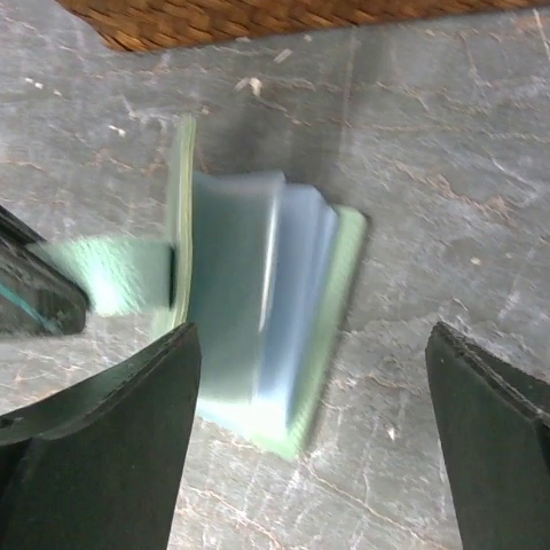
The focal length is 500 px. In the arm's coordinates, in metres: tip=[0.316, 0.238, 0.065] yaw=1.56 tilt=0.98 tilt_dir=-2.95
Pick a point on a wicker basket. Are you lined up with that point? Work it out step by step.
Wicker basket: pixel (140, 25)
Where the gripper would land if lowered straight down: (353, 325)
Error right in the image ≈ -0.087 m
Error up in the image ≈ 0.128 m
Image right, in the arm's axes = (cos(yaw), sin(yaw)) = (cos(1.56), sin(1.56)) = (0.011, 1.000)
Image up, in the arm's axes = (-sin(yaw), cos(yaw)) = (-1.000, 0.011)
Move = error right * image right + error up * image up = -0.087 * (0.011, 1.000) + 0.128 * (-1.000, 0.011) = (-0.129, -0.086) m
Goal = tip + move = (0.316, 0.238) + (-0.129, -0.086) = (0.187, 0.152) m
Distance to move = sqrt((-0.129)^2 + (-0.086)^2) = 0.155 m
Lined up (within 0.02 m)? 0.155 >= 0.02, so no
